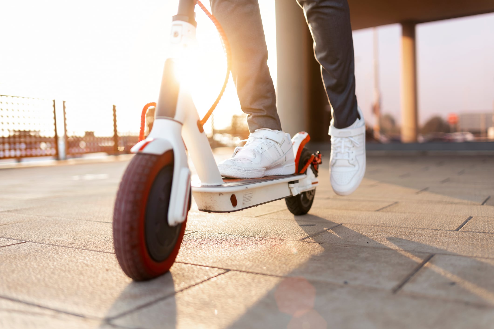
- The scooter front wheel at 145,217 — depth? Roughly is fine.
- 103 centimetres
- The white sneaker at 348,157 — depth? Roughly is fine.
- 156 centimetres
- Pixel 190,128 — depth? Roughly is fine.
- 119 centimetres
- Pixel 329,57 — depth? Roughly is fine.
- 153 centimetres
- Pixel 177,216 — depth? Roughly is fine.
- 107 centimetres
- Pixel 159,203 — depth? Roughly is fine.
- 106 centimetres
